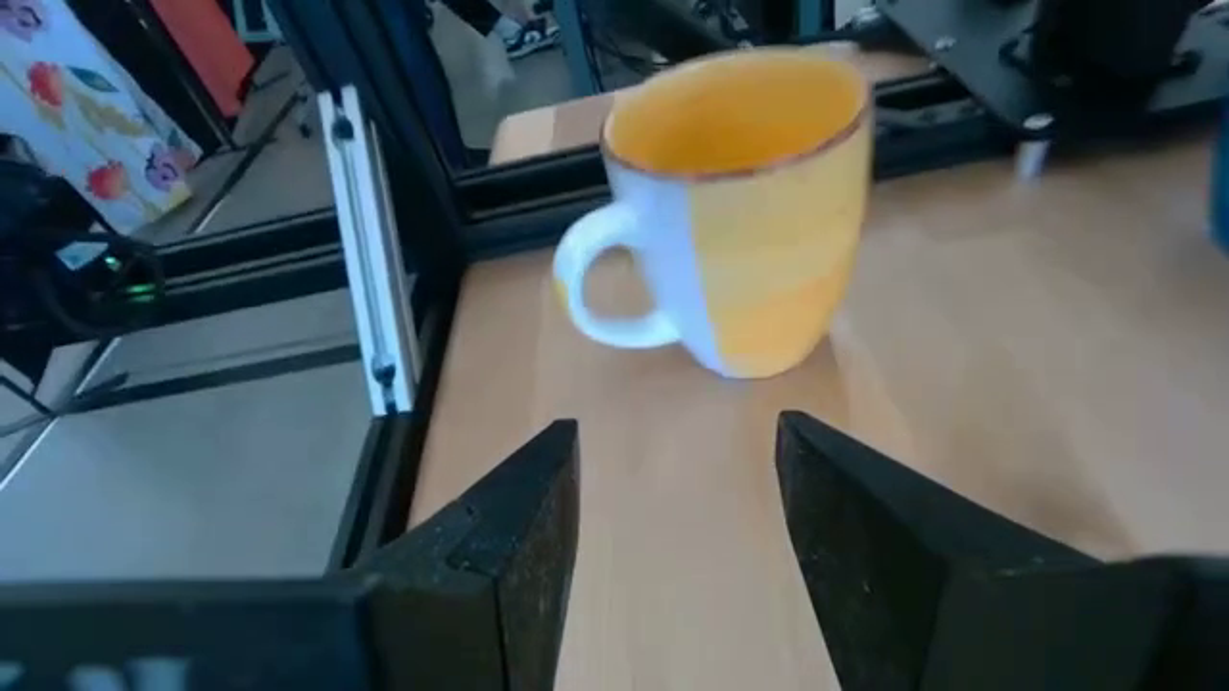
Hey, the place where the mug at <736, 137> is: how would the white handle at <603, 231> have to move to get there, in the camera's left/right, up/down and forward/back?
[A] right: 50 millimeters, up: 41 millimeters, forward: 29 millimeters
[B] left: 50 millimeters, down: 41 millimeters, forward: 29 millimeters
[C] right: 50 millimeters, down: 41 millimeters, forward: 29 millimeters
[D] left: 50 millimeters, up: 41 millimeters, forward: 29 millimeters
A
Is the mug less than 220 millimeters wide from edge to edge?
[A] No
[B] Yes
B
